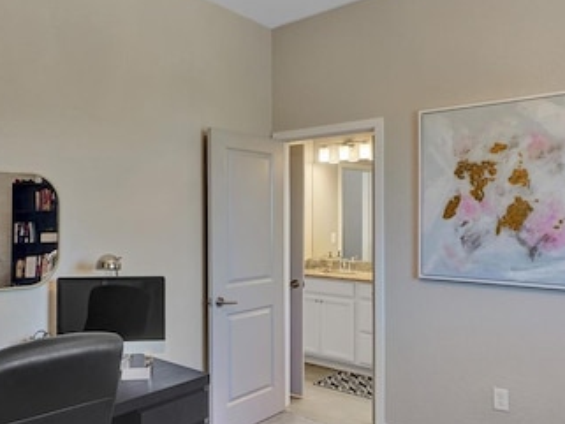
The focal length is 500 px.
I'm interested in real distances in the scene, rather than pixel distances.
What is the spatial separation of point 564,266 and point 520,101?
87 cm

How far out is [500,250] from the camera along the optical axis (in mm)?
2813

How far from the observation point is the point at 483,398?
2899mm

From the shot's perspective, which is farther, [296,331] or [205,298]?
[296,331]

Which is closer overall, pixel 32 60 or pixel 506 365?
pixel 32 60

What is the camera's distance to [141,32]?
2.81 metres

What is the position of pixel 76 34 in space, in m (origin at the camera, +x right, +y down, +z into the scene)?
(-1.07, -0.92, 2.47)

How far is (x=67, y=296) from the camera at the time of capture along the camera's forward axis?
2.21 meters

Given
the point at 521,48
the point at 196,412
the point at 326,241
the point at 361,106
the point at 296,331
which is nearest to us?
the point at 196,412

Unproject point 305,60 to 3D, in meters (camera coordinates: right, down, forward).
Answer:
(0.15, -1.09, 3.63)

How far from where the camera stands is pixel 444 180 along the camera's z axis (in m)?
2.99

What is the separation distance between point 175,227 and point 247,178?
653mm

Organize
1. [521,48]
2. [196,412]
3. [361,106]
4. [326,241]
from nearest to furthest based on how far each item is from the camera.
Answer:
1. [196,412]
2. [521,48]
3. [361,106]
4. [326,241]

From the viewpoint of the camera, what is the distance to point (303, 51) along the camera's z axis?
11.9 feet

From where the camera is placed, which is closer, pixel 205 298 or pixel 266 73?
pixel 205 298

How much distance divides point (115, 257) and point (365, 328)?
8.36ft

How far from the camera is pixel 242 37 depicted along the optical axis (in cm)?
354

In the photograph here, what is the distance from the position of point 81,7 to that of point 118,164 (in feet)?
2.73

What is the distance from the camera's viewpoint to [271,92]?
3.81 metres

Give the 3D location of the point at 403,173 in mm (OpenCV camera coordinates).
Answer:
(727, -237, 3165)

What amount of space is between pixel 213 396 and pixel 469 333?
156cm

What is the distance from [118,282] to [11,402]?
981 mm

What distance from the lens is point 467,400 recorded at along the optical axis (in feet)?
9.67
